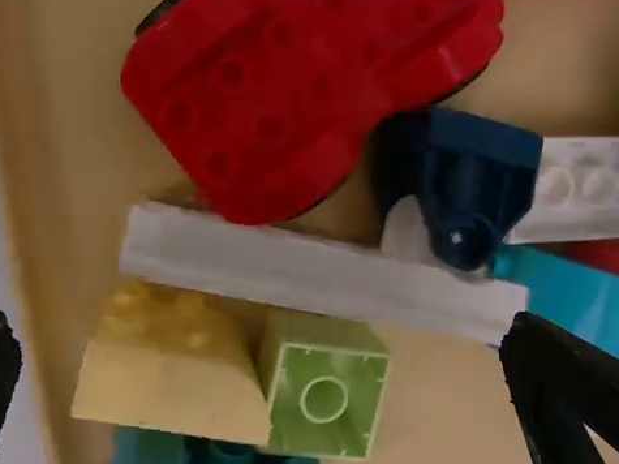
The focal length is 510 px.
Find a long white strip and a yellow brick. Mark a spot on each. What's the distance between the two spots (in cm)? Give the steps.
Long white strip: at (314, 275), depth ~ 13.0 cm
Yellow brick: at (172, 368), depth ~ 11.9 cm
Gap in the image plane ~ 4.0 cm
Depth gap = 13.0 - 11.9 = 1.1 cm
Straight-line distance = sqrt(gap in the image plane**2 + depth gap**2) = sqrt(4.0**2 + 1.1**2) = 4.1 cm
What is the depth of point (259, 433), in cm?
12.3
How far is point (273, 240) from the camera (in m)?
0.130
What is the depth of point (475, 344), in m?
0.169
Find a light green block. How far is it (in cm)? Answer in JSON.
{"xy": [325, 385], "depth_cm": 13.7}
